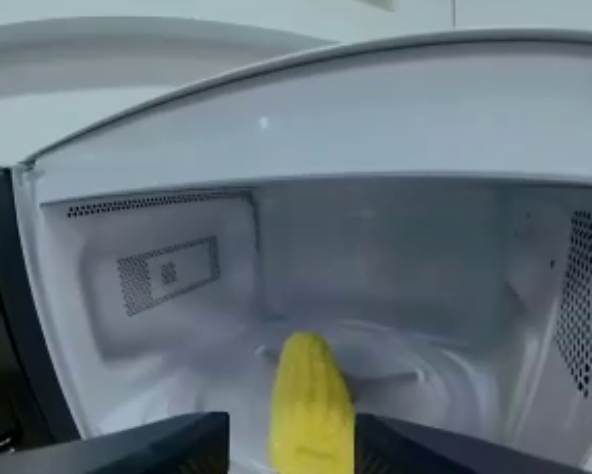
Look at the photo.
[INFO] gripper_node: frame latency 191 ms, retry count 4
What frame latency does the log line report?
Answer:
191 ms
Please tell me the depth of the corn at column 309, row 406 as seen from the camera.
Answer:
15.5cm
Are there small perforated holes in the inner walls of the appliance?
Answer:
Yes, the inner walls have patches of small holes.
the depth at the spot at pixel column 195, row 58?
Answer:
96.9cm
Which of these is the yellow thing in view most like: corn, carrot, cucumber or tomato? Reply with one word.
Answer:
Corn
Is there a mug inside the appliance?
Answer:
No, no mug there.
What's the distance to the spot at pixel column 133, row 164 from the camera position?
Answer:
11.8cm
